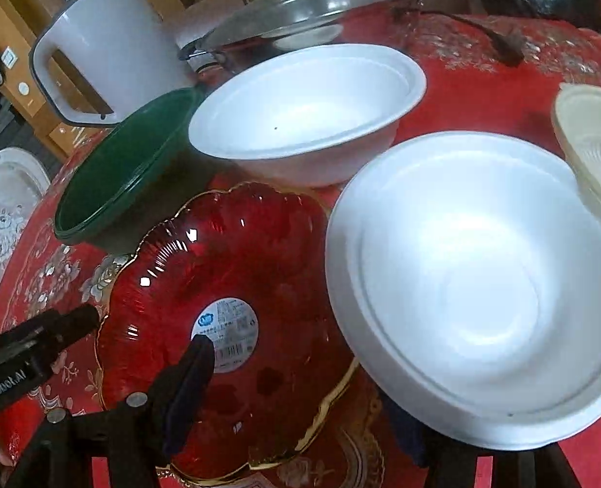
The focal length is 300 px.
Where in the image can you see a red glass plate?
(227, 273)

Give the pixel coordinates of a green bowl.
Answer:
[125,176]

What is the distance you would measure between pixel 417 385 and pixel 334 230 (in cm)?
6.2

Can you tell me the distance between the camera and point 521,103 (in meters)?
0.189

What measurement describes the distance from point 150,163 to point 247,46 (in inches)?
5.60

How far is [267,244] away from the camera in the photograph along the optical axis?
17.0cm

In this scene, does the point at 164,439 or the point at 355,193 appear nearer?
the point at 164,439

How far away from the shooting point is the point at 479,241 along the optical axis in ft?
0.425

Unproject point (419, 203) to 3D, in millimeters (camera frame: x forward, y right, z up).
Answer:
(129, 54, 19)

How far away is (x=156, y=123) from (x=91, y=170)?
84mm

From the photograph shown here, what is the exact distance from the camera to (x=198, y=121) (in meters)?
0.177

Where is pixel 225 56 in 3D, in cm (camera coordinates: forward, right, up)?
(24.5, -7.1, 18.4)

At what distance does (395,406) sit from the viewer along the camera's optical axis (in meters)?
0.074

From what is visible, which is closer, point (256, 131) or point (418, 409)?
point (418, 409)

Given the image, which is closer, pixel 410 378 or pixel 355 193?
pixel 410 378

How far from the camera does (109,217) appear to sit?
0.160 m

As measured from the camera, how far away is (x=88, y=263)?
26.4 centimetres

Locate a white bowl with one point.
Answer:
(485, 288)

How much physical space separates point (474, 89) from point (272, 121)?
188 millimetres

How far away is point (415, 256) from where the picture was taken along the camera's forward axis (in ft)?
0.407
